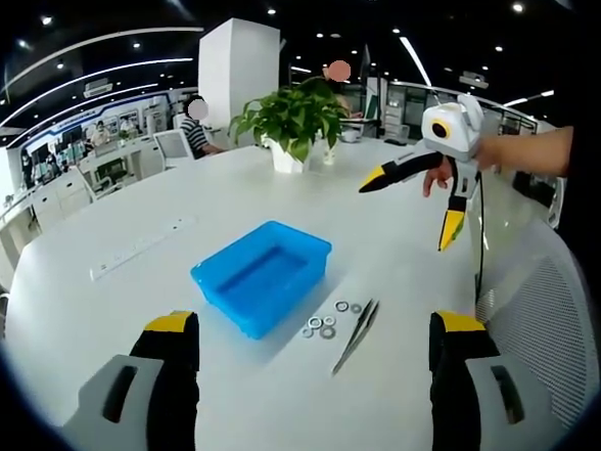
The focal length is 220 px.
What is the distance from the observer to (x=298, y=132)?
0.619m

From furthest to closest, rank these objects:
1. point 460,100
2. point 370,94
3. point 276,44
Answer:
1. point 276,44
2. point 370,94
3. point 460,100

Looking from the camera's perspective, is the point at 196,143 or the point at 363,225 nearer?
the point at 363,225

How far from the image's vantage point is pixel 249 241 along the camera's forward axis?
332 millimetres

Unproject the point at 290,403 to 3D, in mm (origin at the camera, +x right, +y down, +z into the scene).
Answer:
(-13, 176, 161)

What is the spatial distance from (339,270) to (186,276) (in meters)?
0.251

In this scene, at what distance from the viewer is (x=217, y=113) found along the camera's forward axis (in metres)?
2.881

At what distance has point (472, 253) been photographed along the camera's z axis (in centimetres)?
34.4

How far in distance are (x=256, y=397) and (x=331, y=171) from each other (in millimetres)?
737

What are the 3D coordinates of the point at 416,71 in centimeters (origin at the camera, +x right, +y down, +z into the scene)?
(294.8, -400.4, 393.5)

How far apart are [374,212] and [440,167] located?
0.247 meters

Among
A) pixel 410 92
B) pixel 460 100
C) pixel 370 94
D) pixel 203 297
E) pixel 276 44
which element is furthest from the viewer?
pixel 410 92

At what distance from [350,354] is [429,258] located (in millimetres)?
244

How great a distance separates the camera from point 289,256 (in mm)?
363

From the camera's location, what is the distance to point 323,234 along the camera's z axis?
42.3 cm

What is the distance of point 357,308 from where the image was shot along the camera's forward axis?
0.878ft

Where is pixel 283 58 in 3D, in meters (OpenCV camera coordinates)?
(-0.365, -3.071, 3.130)

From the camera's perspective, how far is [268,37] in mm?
2570

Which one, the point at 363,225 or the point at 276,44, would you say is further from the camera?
the point at 276,44

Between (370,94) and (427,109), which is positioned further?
(370,94)

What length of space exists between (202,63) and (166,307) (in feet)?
13.159

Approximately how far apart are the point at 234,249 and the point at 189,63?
5.673 meters

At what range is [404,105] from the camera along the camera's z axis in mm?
4626
